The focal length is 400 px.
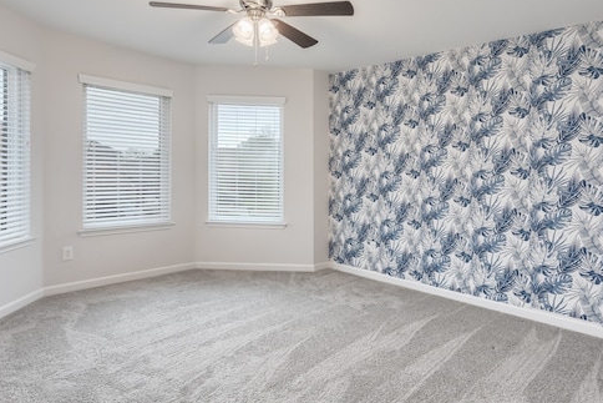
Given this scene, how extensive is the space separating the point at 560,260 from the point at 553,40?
5.79 feet

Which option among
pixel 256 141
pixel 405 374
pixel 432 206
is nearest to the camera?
pixel 405 374

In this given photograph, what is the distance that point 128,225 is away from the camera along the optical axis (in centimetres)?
429

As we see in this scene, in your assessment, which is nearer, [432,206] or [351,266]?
[432,206]

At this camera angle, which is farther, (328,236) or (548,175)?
(328,236)

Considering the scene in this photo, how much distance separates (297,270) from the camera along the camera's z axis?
190 inches

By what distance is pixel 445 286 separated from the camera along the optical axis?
3.98 metres

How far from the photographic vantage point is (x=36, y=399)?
2.19 meters

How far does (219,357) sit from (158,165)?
2.52m

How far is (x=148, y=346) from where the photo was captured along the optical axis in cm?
284

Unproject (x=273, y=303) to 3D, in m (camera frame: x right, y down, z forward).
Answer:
(-0.25, 0.91, 3.70)

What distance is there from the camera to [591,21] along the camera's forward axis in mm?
2963

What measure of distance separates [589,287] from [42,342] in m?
4.01

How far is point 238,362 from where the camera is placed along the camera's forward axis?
2.62m

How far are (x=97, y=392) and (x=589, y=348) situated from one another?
316 centimetres

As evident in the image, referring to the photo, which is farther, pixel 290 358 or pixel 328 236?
pixel 328 236

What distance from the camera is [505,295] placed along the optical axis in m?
3.58

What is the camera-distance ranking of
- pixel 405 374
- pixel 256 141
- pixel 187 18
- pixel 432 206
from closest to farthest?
pixel 405 374
pixel 187 18
pixel 432 206
pixel 256 141

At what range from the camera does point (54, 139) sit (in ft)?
12.3

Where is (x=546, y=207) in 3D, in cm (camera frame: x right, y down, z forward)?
(200, 5, 328)

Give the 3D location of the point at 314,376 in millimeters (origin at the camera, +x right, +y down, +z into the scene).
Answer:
(79, 1031, 2465)

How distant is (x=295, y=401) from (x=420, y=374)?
80 cm

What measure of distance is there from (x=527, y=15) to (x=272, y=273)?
3.48 metres
